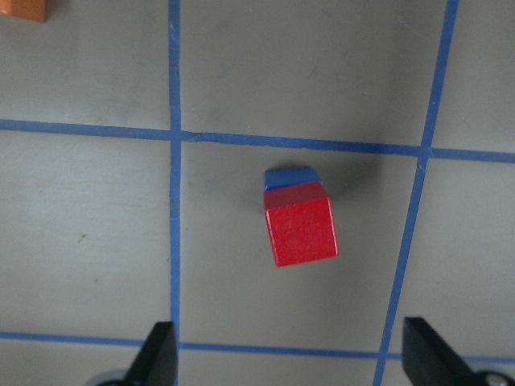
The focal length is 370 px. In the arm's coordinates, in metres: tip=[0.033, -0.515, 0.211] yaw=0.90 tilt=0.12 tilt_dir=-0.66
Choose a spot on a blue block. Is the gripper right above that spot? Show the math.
Blue block: pixel (283, 177)
Where the gripper would land: (274, 232)
Error right in the image ≈ 0.011 m
Error up in the image ≈ 0.029 m
Image right, in the arm's axes = (cos(yaw), sin(yaw)) = (cos(0.90), sin(0.90)) = (0.622, 0.783)
Image up, in the arm's axes = (-sin(yaw), cos(yaw)) = (-0.783, 0.622)
Move = error right * image right + error up * image up = 0.011 * (0.622, 0.783) + 0.029 * (-0.783, 0.622) = (-0.016, 0.027) m
Goal = tip + move = (0.033, -0.515) + (-0.016, 0.027) = (0.017, -0.488) m
Length of the move = sqrt((-0.016)^2 + 0.027^2) = 0.031 m
Lined up (within 0.02 m)? 0.031 >= 0.02, so no
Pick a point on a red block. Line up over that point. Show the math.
Red block: pixel (298, 209)
Where the gripper would land: (274, 232)
Error right in the image ≈ 0.018 m
Error up in the image ≈ 0.016 m
Image right, in the arm's axes = (cos(yaw), sin(yaw)) = (cos(0.90), sin(0.90)) = (0.622, 0.783)
Image up, in the arm's axes = (-sin(yaw), cos(yaw)) = (-0.783, 0.622)
Move = error right * image right + error up * image up = 0.018 * (0.622, 0.783) + 0.016 * (-0.783, 0.622) = (-0.001, 0.024) m
Goal = tip + move = (0.033, -0.515) + (-0.001, 0.024) = (0.032, -0.491) m
Length of the move = sqrt((-0.001)^2 + 0.024^2) = 0.024 m
Lined up already (within 0.02 m)? 0.024 >= 0.02, so no
